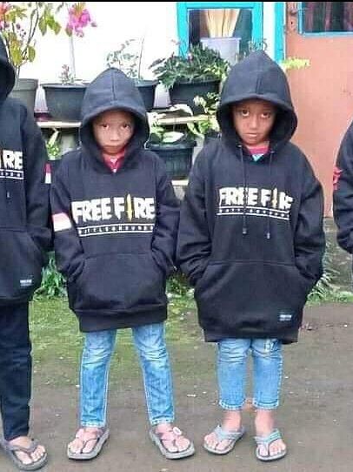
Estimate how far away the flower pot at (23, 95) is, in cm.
595.3
